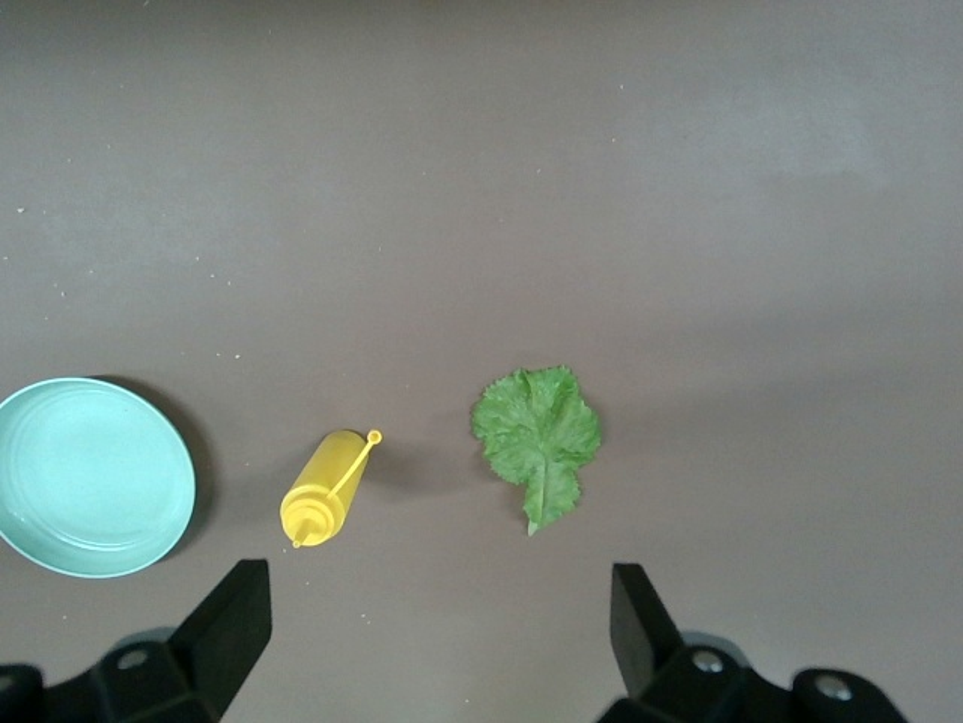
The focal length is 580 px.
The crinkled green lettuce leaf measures 11.0 cm across.
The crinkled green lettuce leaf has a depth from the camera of 56.3 cm.
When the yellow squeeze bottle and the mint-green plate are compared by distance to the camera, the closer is the yellow squeeze bottle.
